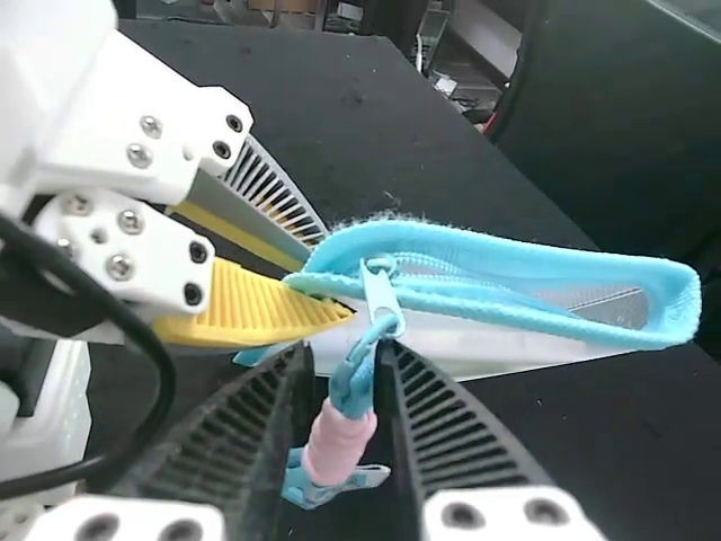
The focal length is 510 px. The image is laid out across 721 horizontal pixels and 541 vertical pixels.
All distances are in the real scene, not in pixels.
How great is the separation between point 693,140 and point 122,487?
75.4cm

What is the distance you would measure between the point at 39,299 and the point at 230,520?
63mm

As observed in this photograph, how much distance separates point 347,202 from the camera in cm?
45.9

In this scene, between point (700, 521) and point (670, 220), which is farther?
point (670, 220)

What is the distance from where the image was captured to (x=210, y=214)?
0.179m

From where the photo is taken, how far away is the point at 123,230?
11.5cm

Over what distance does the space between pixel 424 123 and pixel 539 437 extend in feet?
1.267

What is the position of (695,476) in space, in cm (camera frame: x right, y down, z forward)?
(23.2, 14.5, 34.6)

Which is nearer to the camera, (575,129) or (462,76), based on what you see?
(575,129)

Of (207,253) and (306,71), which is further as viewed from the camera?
(306,71)

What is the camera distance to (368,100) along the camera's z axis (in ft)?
1.978

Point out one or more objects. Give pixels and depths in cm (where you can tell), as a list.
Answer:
- zipper slider [377,298]: 14.6 cm
- pink bead [336,443]
- pouch [518,272]

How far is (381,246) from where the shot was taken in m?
0.164

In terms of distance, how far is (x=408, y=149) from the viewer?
1.805ft

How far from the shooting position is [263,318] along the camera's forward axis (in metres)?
0.149

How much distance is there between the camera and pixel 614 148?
0.723 metres

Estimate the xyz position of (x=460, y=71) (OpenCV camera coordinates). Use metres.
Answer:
(0.532, -0.963, 2.575)

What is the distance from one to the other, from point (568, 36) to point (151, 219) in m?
0.764
